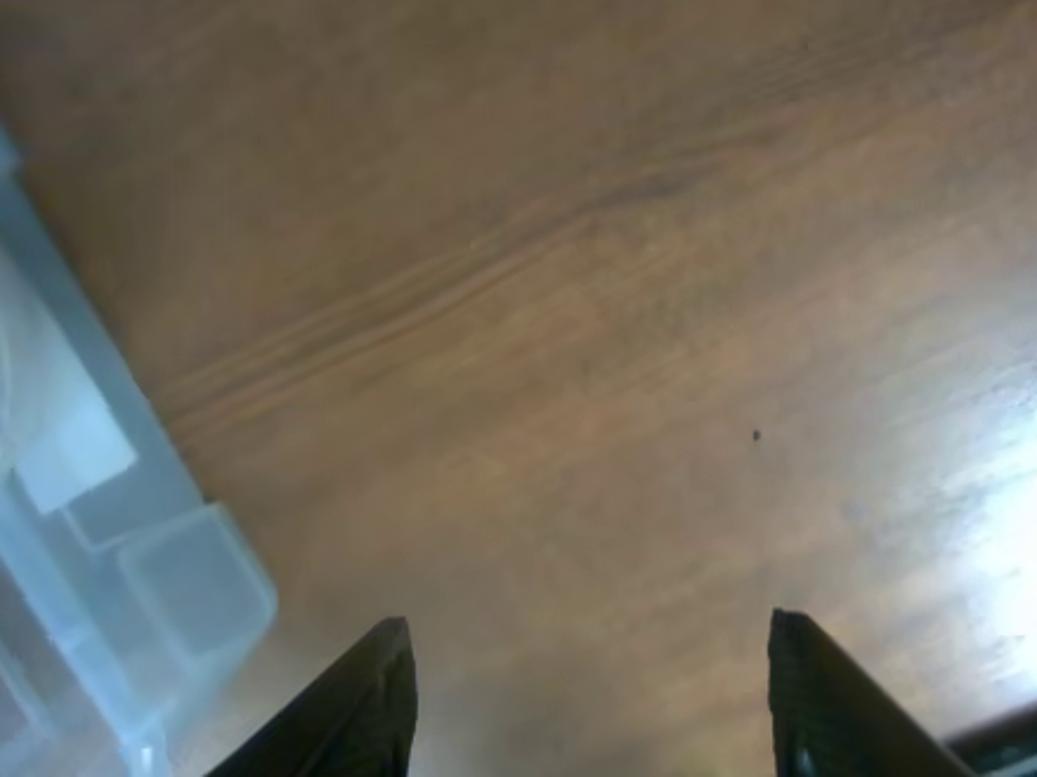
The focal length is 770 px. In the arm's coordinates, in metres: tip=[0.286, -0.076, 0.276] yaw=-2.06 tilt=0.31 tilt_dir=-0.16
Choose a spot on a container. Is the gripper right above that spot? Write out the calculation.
Container: pixel (126, 589)
Where the gripper would land: (637, 370)
Offset right in the image ≈ -0.279 m
Offset up in the image ≈ -0.127 m
Image right, in the arm's axes = (cos(yaw), sin(yaw)) = (cos(-2.06), sin(-2.06)) = (-0.470, -0.883)
Image up, in the arm's axes = (-sin(yaw), cos(yaw)) = (0.883, -0.470)
Move = offset right * image right + offset up * image up = -0.279 * (-0.470, -0.883) + (-0.127) * (0.883, -0.470) = (0.019, 0.306) m
Target = tip + move = (0.286, -0.076) + (0.019, 0.306) = (0.305, 0.230) m
Length of the move = sqrt(0.019^2 + 0.306^2) = 0.307 m
Lined up (within 0.02 m)? 0.307 >= 0.02, so no
